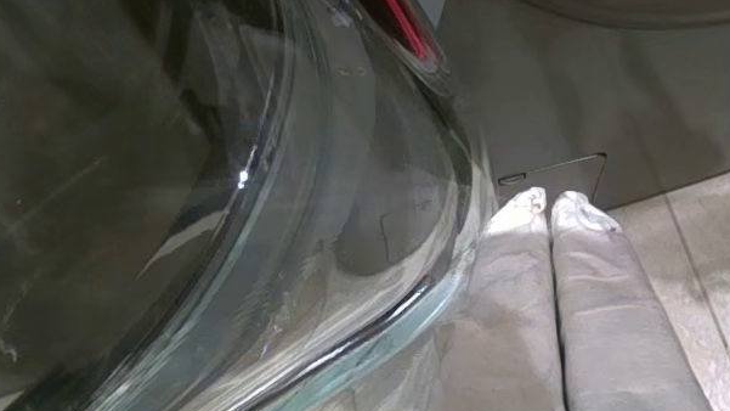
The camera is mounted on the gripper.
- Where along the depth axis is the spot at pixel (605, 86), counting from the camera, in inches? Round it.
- It's 21 in away.
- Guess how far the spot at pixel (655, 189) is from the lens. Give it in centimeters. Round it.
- About 74 cm.
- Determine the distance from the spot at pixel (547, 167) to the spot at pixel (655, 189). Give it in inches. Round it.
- roughly 7 in
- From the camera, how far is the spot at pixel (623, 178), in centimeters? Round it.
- Approximately 70 cm.
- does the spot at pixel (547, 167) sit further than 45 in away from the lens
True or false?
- False.
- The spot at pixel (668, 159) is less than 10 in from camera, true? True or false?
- False.
